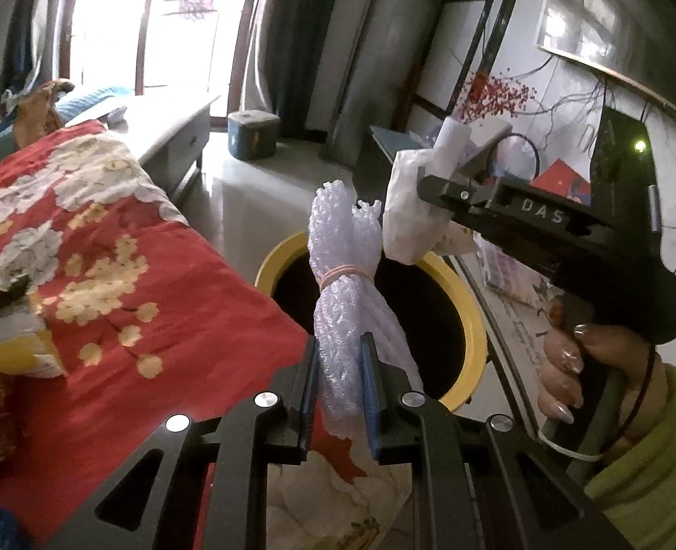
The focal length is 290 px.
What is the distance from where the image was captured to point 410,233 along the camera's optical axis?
189mm

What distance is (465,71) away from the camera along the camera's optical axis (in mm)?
1028

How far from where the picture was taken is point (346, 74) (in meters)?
1.403

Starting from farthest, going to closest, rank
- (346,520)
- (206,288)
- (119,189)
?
1. (119,189)
2. (206,288)
3. (346,520)

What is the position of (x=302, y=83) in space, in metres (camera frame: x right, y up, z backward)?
(-0.228, 1.225, -1.537)

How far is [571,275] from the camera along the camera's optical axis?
0.354 ft

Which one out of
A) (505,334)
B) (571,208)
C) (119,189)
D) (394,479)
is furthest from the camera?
(505,334)

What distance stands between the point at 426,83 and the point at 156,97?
4.902ft

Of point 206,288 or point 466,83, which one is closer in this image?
point 206,288

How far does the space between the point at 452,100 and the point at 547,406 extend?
58.14 inches

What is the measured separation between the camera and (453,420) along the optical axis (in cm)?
6.8

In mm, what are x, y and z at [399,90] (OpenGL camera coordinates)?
(364, 1098, -1432)

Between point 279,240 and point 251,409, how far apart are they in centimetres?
109.8

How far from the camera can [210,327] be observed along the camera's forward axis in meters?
0.169

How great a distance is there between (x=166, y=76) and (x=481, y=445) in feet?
8.280

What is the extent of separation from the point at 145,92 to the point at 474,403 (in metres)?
2.630

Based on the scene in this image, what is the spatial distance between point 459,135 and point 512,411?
0.802 meters

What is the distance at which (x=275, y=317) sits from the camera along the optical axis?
0.195 m

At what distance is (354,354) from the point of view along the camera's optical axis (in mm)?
110

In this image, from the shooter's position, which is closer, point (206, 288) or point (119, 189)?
point (206, 288)

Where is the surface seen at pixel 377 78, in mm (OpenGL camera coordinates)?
(226, 1113, -1348)

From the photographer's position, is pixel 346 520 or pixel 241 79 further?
pixel 241 79

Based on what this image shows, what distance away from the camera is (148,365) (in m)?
0.138
